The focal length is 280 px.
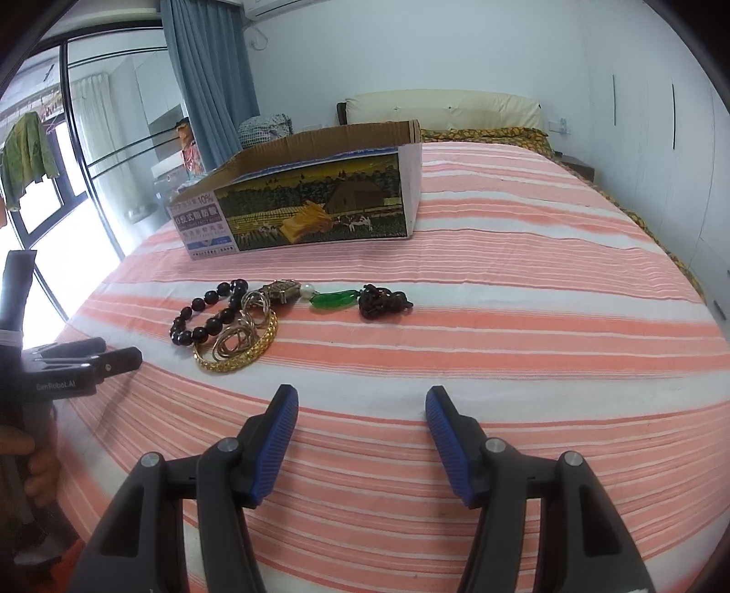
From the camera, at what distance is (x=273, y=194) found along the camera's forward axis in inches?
9.25

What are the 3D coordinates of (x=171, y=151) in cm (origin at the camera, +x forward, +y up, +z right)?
(188.9, 157.6, -181.3)

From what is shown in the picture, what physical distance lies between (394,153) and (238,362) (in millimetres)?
194

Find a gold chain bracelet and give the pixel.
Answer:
(256, 351)

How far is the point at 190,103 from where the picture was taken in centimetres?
119.4

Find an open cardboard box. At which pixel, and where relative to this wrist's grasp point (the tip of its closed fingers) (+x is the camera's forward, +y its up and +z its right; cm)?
[315,205], offset (11.0, 13.6, -4.2)

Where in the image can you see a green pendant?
[336,299]

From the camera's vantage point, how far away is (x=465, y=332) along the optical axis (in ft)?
0.515

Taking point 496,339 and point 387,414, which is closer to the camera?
point 387,414

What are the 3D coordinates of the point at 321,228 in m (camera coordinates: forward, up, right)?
(0.255, 0.082, -0.036)

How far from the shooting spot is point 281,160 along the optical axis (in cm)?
38.7

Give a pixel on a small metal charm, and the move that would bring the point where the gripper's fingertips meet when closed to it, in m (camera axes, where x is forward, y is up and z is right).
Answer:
[281,290], offset (0.064, 0.054, -0.057)

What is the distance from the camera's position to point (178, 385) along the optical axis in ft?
0.523

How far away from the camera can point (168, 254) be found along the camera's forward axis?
13.85 inches

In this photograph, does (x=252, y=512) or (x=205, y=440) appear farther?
(x=205, y=440)

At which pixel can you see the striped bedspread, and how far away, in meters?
[525, 365], 0.131 meters

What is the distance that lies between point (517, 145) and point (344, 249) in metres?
2.119

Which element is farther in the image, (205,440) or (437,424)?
(205,440)

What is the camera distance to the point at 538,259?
19.7 cm

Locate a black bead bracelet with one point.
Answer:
(205, 319)

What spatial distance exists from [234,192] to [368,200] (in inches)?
5.22

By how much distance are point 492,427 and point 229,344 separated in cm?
17.0

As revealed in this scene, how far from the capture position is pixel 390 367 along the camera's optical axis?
0.486 ft
